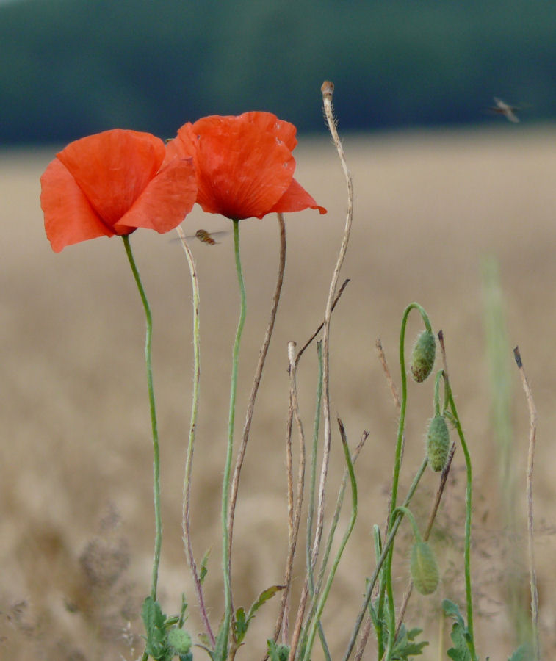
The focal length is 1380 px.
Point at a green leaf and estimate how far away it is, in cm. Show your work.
Position in the image: (252, 612)
Endpoints: (235, 637), (274, 585)
Apparent size = √((274 - 235)² + (637 - 585)²) = 65 px
Real size ≈ 2.2 cm
Depth = focal length · real size / apparent size = 1380 · 2.2 / 65 = 46.7 cm
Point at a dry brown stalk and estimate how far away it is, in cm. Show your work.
Position in the image: (327, 319)
Endpoints: (316, 558), (330, 84)
Apparent size = √((330 - 316)² + (558 - 84)²) = 474 px
Real size ≈ 15.8 cm
Depth = focal length · real size / apparent size = 1380 · 15.8 / 474 = 46.0 cm
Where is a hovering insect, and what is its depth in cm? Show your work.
Position in the image: (206, 236)
Endpoints: (172, 239), (229, 233)
Apparent size = √((229 - 172)² + (239 - 233)²) = 57 px
Real size ≈ 2.1 cm
Depth = focal length · real size / apparent size = 1380 · 2.1 / 57 = 50.8 cm
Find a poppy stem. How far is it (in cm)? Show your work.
Position in the image: (230, 441)
Endpoints: (224, 658), (239, 223)
Apparent size = √((239 - 224)² + (658 - 223)²) = 435 px
Real size ≈ 13.7 cm
Depth = focal length · real size / apparent size = 1380 · 13.7 / 435 = 43.5 cm
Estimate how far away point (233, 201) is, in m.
0.475
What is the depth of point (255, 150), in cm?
47.1
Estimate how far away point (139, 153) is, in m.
0.463
